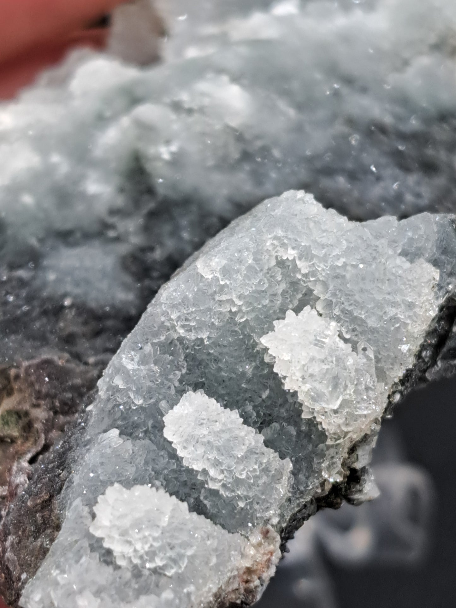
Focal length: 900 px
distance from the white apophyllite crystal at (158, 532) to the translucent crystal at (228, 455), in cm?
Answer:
About 1.0cm apart.
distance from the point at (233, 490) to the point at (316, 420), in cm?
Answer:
About 1.2cm apart.
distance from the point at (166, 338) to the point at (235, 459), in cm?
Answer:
About 1.6cm apart.
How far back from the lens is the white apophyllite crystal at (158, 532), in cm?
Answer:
8.7cm.
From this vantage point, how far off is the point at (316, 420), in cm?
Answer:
Its depth is about 9.6cm.
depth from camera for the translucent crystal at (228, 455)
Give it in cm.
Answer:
Depth: 9.0cm.
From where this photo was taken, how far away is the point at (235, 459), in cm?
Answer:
Around 9.0cm.
